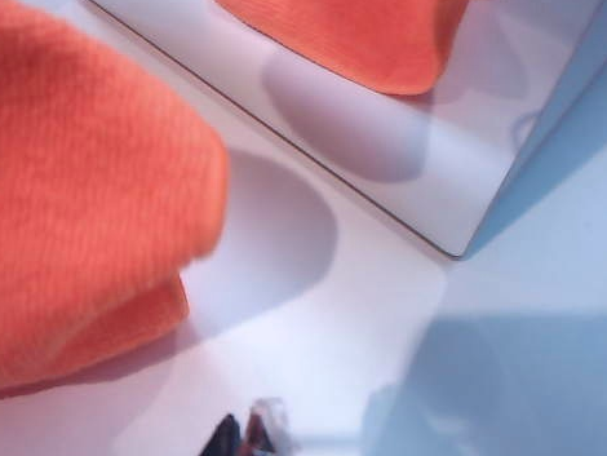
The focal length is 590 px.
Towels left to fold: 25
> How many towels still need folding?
There are 25 towels left to fold.
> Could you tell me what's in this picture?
A folded orange ribbed cloth lies on a pale surface beside a shiny panel, with more orange visible in the panel and soft shadows all around.
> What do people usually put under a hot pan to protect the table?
A trivet or heat mat
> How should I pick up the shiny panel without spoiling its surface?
Hold it by the edges
> The spot at (499, 306) is how far from the camera (cm)? Answer in a sentence.
Looking through the camera, the spot at (499, 306) is about 18.4 centimeters away.
> What's the distance to the cloth itself near (22, 186) from the camera position (cm)? Answer in a sentence.
Relative to the camera, the cloth itself near (22, 186) sits at a depth of 12.8 centimeters.
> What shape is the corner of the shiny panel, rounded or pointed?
Rounded
